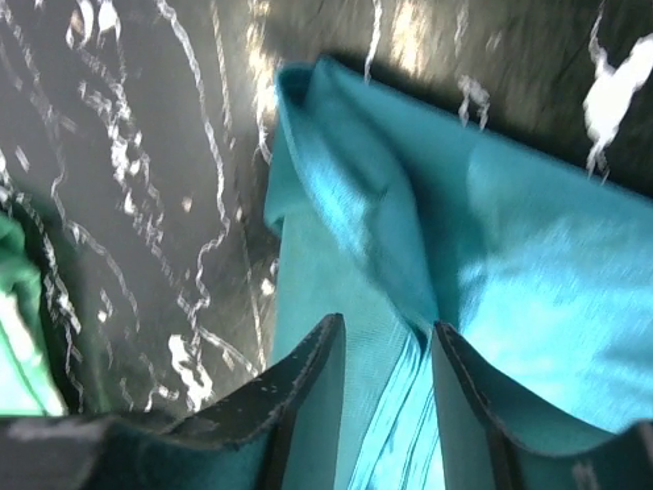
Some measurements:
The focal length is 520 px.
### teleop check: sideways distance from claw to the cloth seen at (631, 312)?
7.2 centimeters right.

